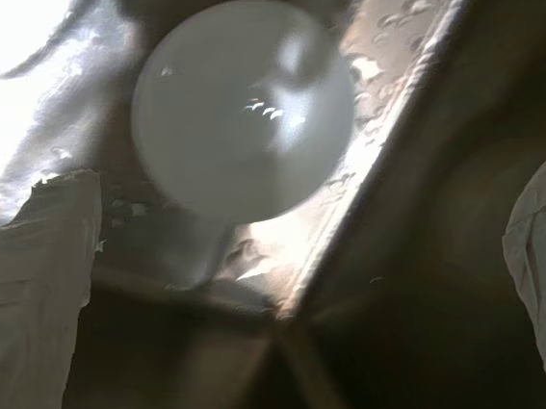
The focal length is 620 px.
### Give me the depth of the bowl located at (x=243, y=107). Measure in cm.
Around 37.0 centimetres.

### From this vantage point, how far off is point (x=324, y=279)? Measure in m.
Around 0.429 metres.

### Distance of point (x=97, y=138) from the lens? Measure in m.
Around 0.357 metres.

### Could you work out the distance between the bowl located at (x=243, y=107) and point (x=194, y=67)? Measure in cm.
Around 3.7 centimetres.

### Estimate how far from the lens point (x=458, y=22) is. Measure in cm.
Around 38.0 centimetres.

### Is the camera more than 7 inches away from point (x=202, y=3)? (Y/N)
Y.

